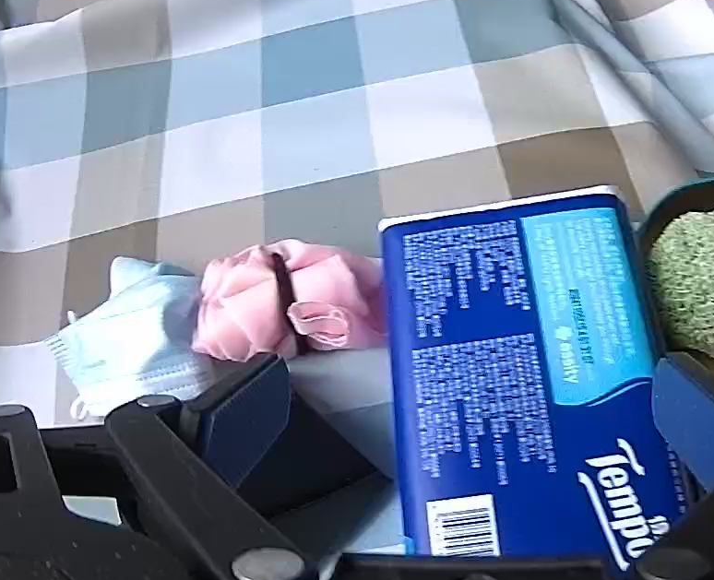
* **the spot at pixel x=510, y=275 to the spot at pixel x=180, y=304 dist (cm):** 14.0
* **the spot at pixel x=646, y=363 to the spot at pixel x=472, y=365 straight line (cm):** 5.9
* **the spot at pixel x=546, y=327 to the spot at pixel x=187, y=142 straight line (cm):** 25.1
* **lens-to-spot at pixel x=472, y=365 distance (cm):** 23.2
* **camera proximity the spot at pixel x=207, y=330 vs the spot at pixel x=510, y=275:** spot at pixel x=510, y=275
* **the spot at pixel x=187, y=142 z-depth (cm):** 39.2
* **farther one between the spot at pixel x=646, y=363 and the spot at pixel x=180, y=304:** spot at pixel x=180, y=304
